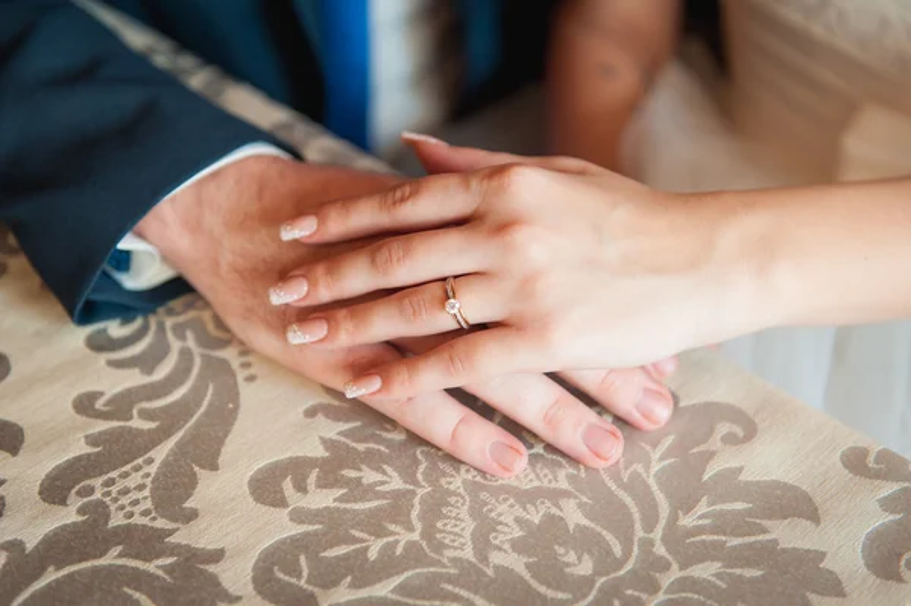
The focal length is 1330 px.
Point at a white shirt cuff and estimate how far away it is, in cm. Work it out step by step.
Position in the image: (149, 254)
Edge pixels: (120, 284), (257, 142)
Span in pixels = √((257 − 120)² + (284 − 142)²) = 197 px
True span ≈ 8.0 cm
Depth = focal length × true span ÷ span in pixels = 1330 × 8.0 ÷ 197 = 54.0 cm
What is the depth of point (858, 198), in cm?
50.4
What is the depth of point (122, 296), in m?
0.524
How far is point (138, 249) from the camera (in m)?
0.544
